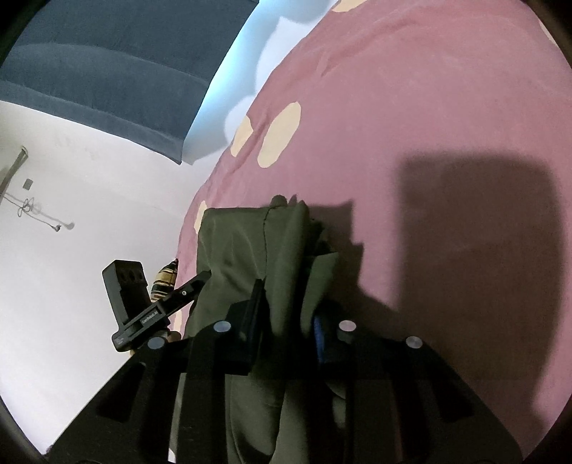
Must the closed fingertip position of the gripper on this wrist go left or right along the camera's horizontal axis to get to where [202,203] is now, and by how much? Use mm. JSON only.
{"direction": "left", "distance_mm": 247}

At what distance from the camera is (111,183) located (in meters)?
1.034

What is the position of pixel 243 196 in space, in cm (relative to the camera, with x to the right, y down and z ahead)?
(-6.1, -5.2, 30.4)

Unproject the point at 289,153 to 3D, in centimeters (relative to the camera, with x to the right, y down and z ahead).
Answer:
(0.2, -7.9, 21.1)

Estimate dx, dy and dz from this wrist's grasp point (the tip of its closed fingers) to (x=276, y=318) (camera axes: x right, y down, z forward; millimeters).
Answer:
(-6, 3, -32)

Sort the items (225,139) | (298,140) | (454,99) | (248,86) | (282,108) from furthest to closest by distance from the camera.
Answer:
1. (225,139)
2. (248,86)
3. (282,108)
4. (298,140)
5. (454,99)

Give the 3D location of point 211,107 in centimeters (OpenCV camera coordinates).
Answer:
(-25.8, -43.1, 64.3)

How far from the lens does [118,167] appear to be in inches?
35.76

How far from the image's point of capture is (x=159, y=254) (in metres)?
1.230

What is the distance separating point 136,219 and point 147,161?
475 millimetres

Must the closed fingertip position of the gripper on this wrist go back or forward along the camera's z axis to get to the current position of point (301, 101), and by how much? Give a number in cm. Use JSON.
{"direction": "forward", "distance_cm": 9.0}

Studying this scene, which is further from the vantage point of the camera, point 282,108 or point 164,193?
point 164,193

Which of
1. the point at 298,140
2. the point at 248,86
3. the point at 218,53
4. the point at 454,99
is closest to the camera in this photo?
the point at 454,99

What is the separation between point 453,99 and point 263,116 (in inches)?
12.26

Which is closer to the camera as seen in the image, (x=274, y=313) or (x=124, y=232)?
(x=274, y=313)

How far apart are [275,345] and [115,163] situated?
1.277 metres

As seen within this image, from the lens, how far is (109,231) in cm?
103.8

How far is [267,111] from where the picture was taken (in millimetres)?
318

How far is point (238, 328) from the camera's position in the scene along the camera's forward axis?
0.274 ft

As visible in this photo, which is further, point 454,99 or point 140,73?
point 140,73

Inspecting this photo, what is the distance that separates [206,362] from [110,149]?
1215mm

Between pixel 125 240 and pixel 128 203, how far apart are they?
0.777 feet

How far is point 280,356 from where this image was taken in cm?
9.0

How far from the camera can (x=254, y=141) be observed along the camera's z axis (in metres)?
0.339

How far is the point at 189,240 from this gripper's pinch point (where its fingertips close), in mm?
620

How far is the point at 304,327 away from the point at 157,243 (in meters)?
1.406

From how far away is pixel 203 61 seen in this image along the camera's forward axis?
16.37 inches
